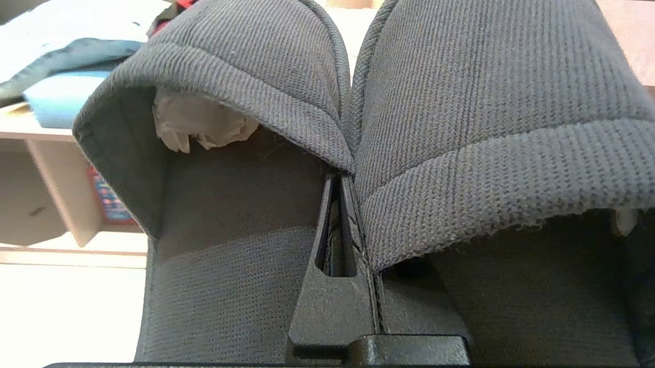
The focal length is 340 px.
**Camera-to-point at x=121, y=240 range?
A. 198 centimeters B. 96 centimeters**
B. 96 centimeters

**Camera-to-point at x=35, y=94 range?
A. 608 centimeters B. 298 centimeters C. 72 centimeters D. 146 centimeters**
C. 72 centimeters

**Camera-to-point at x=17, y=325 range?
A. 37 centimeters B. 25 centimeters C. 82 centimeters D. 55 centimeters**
C. 82 centimeters

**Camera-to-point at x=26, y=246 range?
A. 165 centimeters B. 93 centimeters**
B. 93 centimeters

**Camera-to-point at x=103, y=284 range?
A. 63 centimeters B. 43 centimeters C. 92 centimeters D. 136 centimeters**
C. 92 centimeters

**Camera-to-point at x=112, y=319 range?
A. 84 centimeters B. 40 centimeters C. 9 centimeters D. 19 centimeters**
A. 84 centimeters

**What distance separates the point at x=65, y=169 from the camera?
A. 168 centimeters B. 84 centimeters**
B. 84 centimeters

